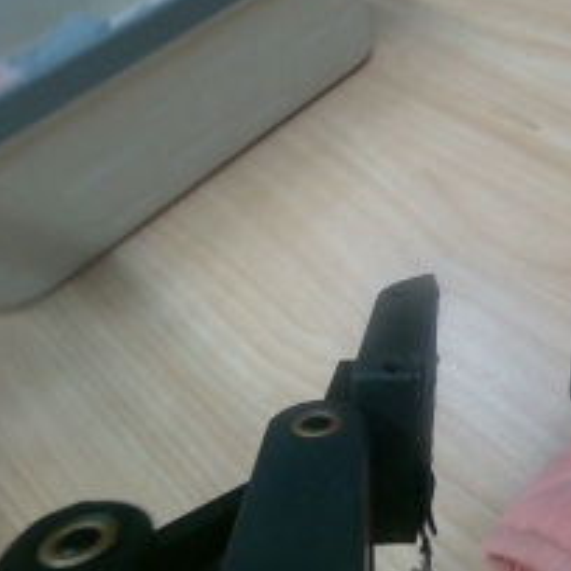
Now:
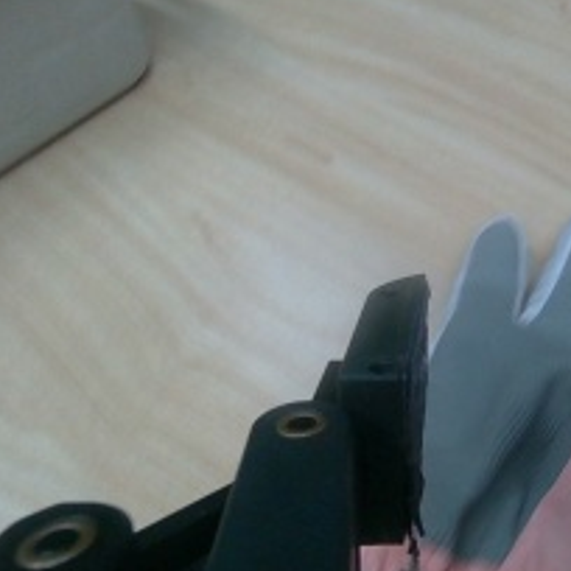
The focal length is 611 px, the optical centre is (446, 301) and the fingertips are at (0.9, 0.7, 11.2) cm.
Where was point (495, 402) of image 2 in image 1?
out of view
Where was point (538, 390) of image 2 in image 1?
out of view
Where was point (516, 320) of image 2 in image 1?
out of view
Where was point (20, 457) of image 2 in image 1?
[311, 352]
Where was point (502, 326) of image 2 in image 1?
out of view
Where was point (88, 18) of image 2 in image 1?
[340, 6]
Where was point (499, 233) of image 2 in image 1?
out of view
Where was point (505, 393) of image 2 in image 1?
out of view
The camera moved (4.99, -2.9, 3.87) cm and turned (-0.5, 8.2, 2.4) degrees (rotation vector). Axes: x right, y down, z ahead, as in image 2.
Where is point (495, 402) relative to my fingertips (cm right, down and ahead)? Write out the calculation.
Match in image 1: out of view, so can't triangulate
Estimated depth ≈ 17.0 cm
Right of the camera = (x - centre x) × depth / focal length = (495 - 446) × 17.0 / 611 = 1.4 cm
Down from the camera = (y - centre y) × depth / focal length = (402 - 301) × 17.0 / 611 = 2.8 cm
Offset = (right, down, depth) - fingertips = (1.4, 2.8, 17.0) - (0.9, 0.7, 11.2) = (0.5, 2.1, 5.8) cm
Would closing now pinch that exact spot? no
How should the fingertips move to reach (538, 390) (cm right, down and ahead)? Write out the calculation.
Match in image 1: out of view, so can't triangulate
Estimated depth ≈ 17.1 cm
Right of the camera = (x - centre x) × depth / focal length = (538 - 446) × 17.1 / 611 = 2.6 cm
Down from the camera = (y - centre y) × depth / focal length = (390 - 301) × 17.1 / 611 = 2.5 cm
Offset = (right, down, depth) - fingertips = (2.6, 2.5, 17.1) - (0.9, 0.7, 11.2) = (1.7, 1.8, 5.9) cm
Would closing now pinch that exact spot? no
